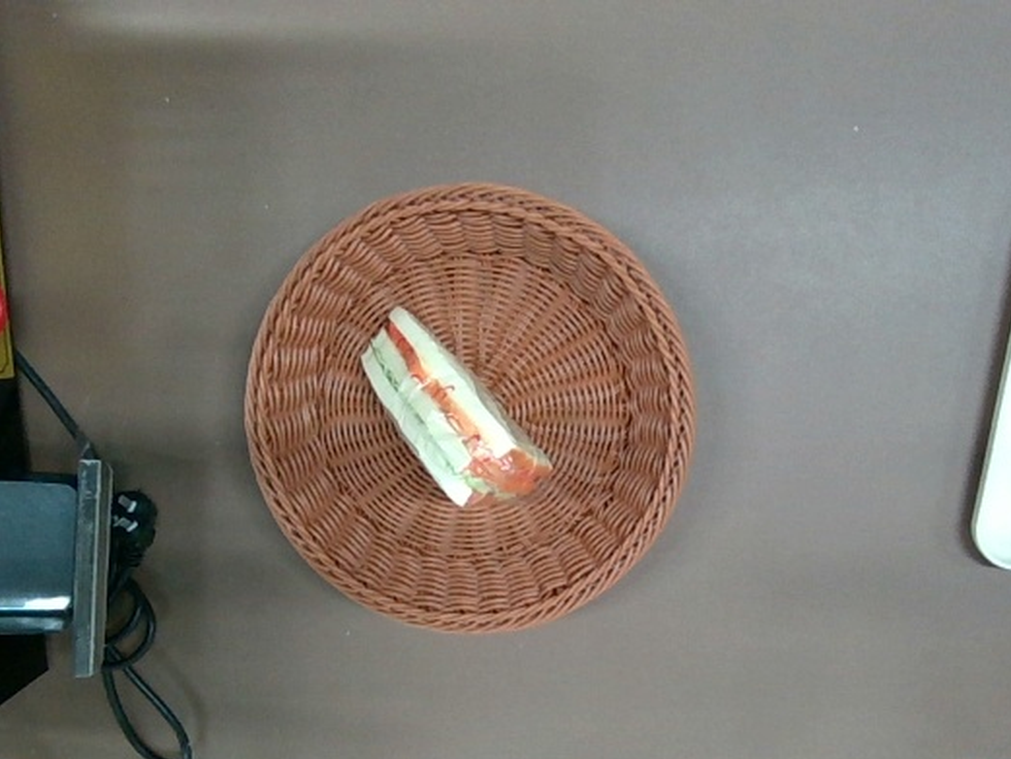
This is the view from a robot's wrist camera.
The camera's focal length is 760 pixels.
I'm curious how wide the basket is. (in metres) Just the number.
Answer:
0.29
